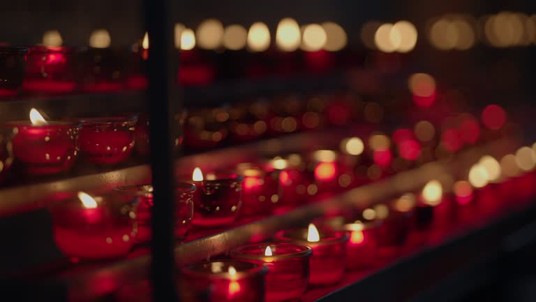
the red glass candle holder located at (93, 227) grip opening: 0.06 metres
the red glass candle holder located at (93, 227) range from camera: 0.94 metres
